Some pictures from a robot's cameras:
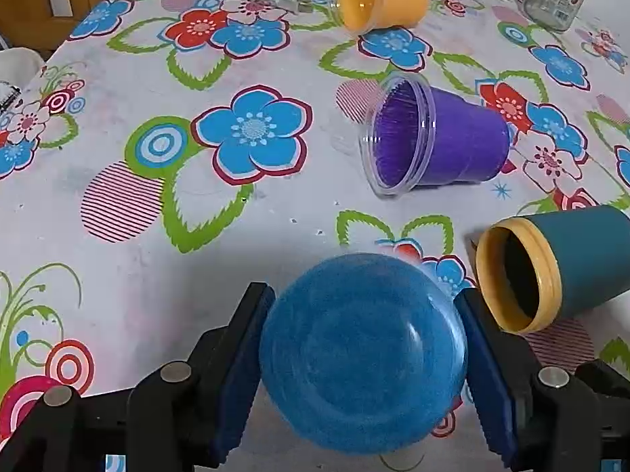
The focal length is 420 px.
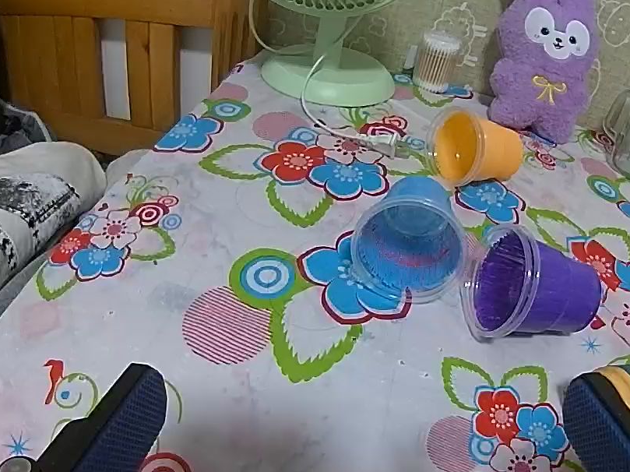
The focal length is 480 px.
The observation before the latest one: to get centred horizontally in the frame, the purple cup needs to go left.
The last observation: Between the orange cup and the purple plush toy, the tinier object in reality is the orange cup.
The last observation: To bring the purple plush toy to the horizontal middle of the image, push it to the left.
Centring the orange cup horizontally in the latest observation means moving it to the left.
